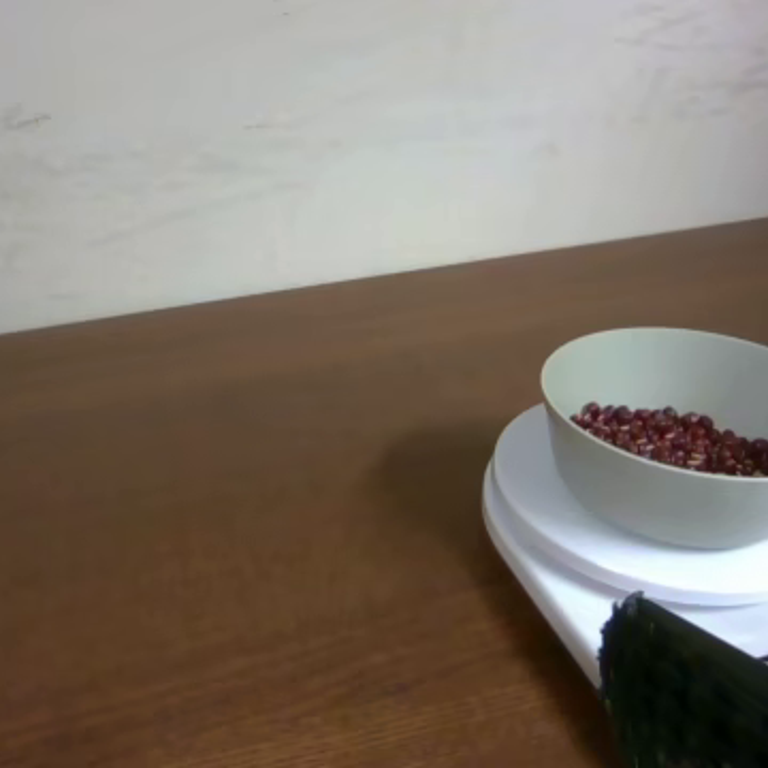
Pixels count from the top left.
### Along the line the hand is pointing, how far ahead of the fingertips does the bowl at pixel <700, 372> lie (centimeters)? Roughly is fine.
around 23 cm

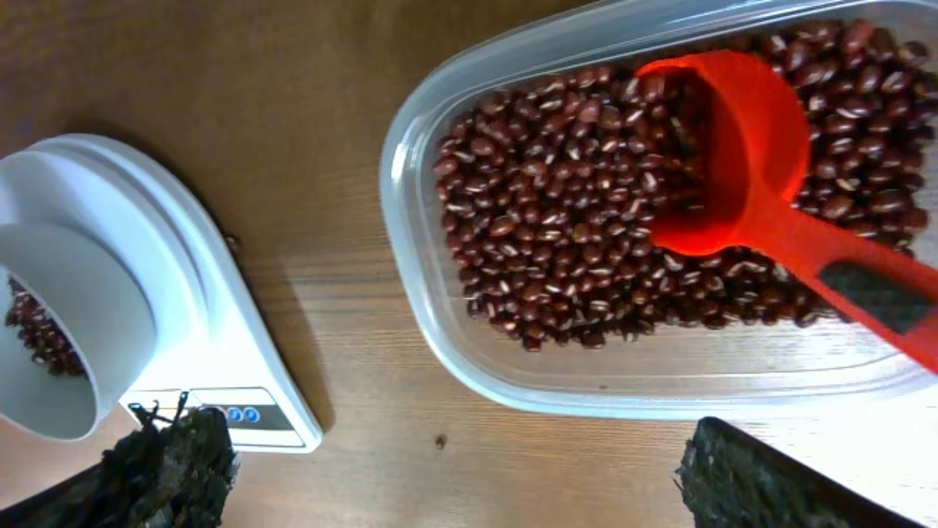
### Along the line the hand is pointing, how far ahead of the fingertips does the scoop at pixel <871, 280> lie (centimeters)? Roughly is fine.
around 1 cm

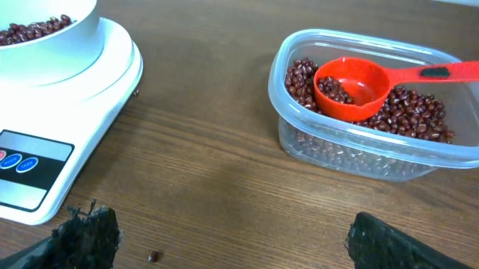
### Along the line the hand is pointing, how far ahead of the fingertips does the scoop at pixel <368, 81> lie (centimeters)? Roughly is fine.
around 14 cm

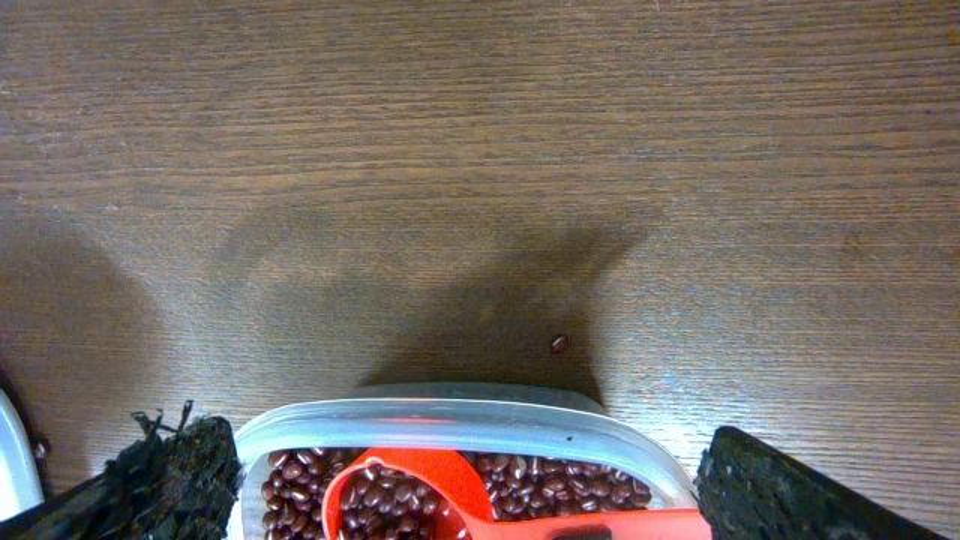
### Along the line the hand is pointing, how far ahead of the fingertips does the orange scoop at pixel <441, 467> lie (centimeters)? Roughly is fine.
around 5 cm

